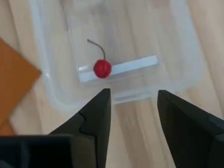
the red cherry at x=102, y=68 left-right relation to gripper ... left
